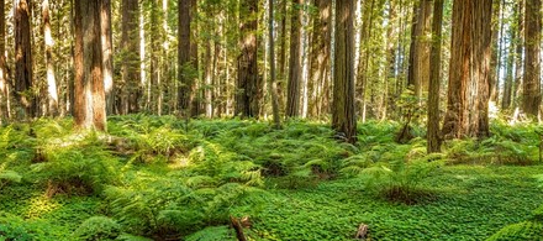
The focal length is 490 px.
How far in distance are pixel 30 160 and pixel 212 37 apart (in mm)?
5399

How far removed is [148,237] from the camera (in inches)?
166

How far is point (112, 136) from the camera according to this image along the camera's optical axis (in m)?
8.68

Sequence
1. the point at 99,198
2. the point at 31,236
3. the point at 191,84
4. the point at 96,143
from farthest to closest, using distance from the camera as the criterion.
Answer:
the point at 191,84 → the point at 96,143 → the point at 99,198 → the point at 31,236

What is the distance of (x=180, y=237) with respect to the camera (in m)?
4.02

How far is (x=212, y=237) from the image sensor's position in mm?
3732

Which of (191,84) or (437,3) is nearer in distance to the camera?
(437,3)

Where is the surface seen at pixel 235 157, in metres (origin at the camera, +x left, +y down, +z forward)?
(0.53, 0.54, 7.06)

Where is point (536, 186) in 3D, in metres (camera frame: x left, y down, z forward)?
(-3.13, 0.77, 5.81)

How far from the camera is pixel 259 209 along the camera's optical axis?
4471 millimetres

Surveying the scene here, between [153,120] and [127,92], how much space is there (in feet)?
17.6

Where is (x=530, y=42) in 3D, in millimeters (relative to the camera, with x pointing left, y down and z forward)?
(-8387, -2527, 15817)

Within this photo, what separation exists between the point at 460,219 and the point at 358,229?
3.63 ft

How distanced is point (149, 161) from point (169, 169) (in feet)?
2.61

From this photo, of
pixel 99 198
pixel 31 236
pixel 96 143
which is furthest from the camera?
pixel 96 143

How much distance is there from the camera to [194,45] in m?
18.6

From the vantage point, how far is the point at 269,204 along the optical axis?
5.28 meters

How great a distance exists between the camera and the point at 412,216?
4837 mm

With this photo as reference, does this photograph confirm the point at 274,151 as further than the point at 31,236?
Yes

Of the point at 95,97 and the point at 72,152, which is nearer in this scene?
the point at 72,152

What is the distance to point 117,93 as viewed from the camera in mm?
19200

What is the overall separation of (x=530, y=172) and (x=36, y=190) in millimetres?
6400

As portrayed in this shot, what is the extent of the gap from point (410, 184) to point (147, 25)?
1395 centimetres
